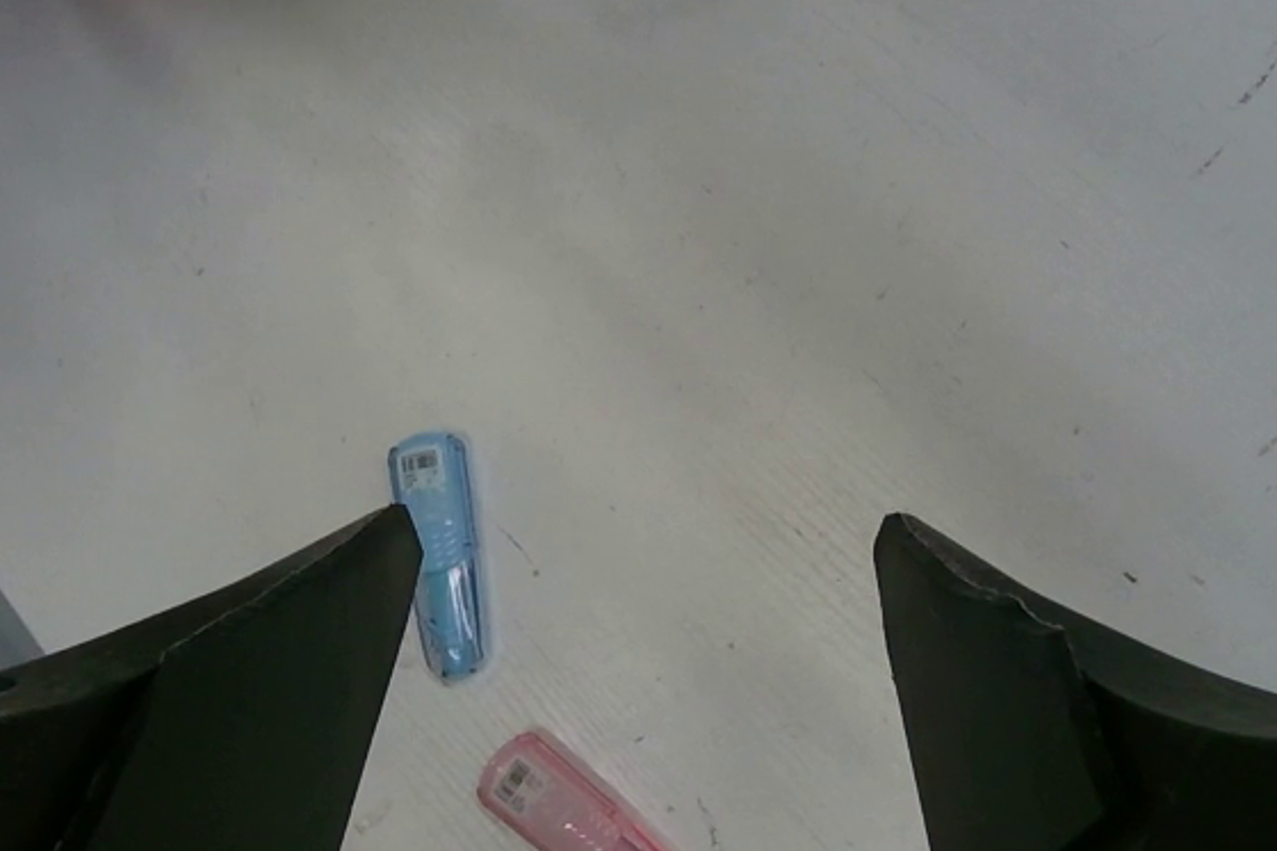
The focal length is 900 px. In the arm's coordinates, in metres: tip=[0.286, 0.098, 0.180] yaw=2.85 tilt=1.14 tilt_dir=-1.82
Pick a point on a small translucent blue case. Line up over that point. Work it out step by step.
Small translucent blue case: at (425, 466)
Spot straight below the gripper: (702, 601)
Gap right in the image ≈ -0.097 m
Gap up in the image ≈ 0.044 m
Image right, in the arm's axes = (cos(yaw), sin(yaw)) = (cos(2.85), sin(2.85)) = (-0.958, 0.287)
Image up, in the arm's axes = (-sin(yaw), cos(yaw)) = (-0.287, -0.958)
Move = gap right × image right + gap up × image up = -0.097 × (-0.958, 0.287) + 0.044 × (-0.287, -0.958) = (0.080, -0.070) m
Target = tip + move = (0.286, 0.098) + (0.080, -0.070) = (0.366, 0.028) m
Length of the move = √(0.080² + (-0.070)²) = 0.106 m
Already lined up (within 0.02 m)? 0.106 ≥ 0.02, so no
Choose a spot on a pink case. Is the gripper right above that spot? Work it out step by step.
Pink case: at (537, 785)
Spot straight below the gripper: (702, 601)
Gap right in the image ≈ -0.053 m
Gap up in the image ≈ -0.060 m
Image right, in the arm's axes = (cos(yaw), sin(yaw)) = (cos(2.85), sin(2.85)) = (-0.958, 0.287)
Image up, in the arm's axes = (-sin(yaw), cos(yaw)) = (-0.287, -0.958)
Move = gap right × image right + gap up × image up = -0.053 × (-0.958, 0.287) + (-0.060) × (-0.287, -0.958) = (0.068, 0.042) m
Target = tip + move = (0.286, 0.098) + (0.068, 0.042) = (0.354, 0.140) m
Length of the move = √(0.068² + 0.042²) = 0.080 m
Lined up (within 0.02 m)? 0.080 ≥ 0.02, so no
